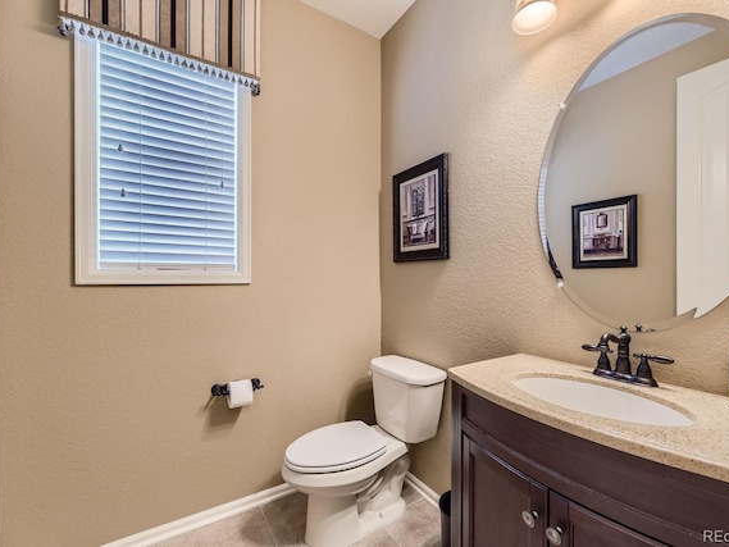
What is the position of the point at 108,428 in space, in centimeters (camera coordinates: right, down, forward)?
(-111, 68, 148)

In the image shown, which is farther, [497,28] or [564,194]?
[497,28]

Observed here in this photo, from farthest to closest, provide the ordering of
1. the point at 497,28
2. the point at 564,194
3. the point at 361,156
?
1. the point at 361,156
2. the point at 497,28
3. the point at 564,194

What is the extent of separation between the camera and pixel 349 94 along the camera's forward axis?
6.73 ft

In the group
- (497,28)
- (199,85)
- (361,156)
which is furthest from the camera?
(361,156)

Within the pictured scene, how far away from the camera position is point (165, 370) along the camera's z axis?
5.20 feet

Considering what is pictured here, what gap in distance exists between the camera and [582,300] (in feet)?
3.62

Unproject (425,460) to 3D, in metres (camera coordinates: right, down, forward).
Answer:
(0.34, 1.02, 1.78)

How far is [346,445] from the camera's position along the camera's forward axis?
1523 mm

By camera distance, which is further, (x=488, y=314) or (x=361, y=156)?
(x=361, y=156)

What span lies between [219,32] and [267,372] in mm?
1724

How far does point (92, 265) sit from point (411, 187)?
155 centimetres

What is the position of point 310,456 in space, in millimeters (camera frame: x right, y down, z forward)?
(-228, 788, 1426)

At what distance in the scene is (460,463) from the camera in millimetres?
1044

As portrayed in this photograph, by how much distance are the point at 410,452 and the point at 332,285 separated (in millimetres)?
1082

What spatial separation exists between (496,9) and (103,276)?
6.68ft

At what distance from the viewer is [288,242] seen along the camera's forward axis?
187cm

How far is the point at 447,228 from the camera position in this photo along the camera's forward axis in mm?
1629

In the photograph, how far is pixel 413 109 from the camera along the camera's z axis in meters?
1.87

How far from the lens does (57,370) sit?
1396mm

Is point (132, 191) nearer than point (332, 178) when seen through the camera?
Yes

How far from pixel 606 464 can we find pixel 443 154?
4.54ft

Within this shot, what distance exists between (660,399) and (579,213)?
24.0 inches
